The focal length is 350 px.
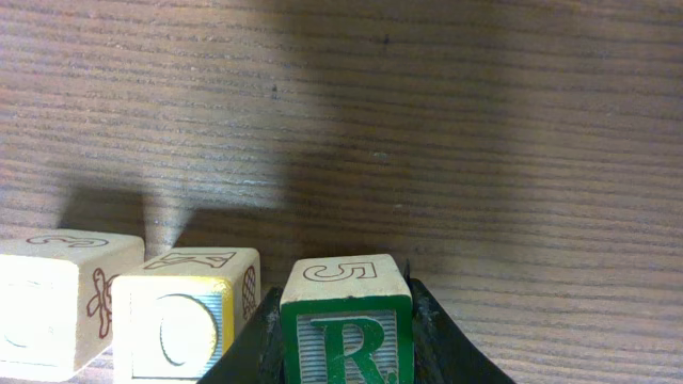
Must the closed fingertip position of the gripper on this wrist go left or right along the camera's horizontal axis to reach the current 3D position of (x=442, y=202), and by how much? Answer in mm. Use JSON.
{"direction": "right", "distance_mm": 34}

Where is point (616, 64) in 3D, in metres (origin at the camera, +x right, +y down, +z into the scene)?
(0.089, -0.040, 0.109)

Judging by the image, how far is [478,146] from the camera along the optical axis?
110 mm

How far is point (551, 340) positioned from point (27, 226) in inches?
6.94

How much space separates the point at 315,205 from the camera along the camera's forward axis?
111mm

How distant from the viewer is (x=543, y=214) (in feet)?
0.367

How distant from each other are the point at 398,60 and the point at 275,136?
0.149ft

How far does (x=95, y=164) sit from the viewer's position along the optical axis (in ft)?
0.361

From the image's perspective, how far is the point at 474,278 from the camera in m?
0.113

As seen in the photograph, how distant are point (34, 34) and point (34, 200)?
0.052 meters

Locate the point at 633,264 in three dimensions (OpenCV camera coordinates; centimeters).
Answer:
(9.7, 2.4, 11.3)

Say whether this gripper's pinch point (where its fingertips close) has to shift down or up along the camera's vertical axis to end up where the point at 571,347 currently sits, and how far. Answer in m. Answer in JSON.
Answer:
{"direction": "down", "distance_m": 0.018}

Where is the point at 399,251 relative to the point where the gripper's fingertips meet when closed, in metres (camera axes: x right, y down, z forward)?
(0.020, -0.015, 0.018)

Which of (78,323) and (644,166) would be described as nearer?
(78,323)

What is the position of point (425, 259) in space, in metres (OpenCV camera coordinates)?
(0.028, 0.023, 0.113)

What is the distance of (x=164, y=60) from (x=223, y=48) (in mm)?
19

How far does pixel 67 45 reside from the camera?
108mm

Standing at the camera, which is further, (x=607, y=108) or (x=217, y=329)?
(x=607, y=108)

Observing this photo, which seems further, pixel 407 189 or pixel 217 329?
pixel 407 189

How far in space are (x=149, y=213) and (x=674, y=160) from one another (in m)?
0.170

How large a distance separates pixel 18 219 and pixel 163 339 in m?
0.073

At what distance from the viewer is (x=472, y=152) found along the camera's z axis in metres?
0.111

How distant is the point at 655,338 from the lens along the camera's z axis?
11.5 centimetres

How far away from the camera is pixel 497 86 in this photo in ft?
0.359

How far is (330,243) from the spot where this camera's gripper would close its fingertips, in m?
0.025
